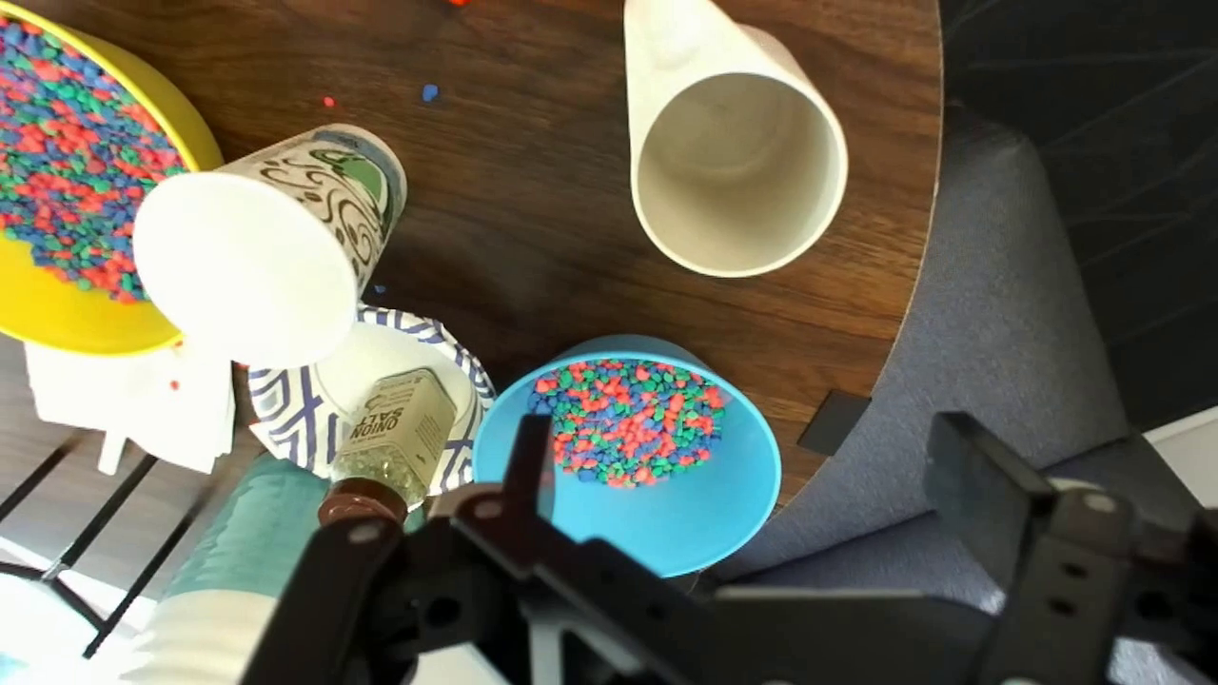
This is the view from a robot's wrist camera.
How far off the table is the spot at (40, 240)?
It's 28 millimetres up.

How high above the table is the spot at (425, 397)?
It's 35 millimetres up.

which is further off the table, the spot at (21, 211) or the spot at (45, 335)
It's the spot at (45, 335).

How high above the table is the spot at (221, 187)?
It's 113 millimetres up.

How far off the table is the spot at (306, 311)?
It's 114 millimetres up.

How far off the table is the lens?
The camera is at 349 millimetres.

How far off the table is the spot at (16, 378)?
It's 0 millimetres up.

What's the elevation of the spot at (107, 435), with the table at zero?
It's 0 millimetres up.

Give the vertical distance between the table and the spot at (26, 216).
It's 25 millimetres up.

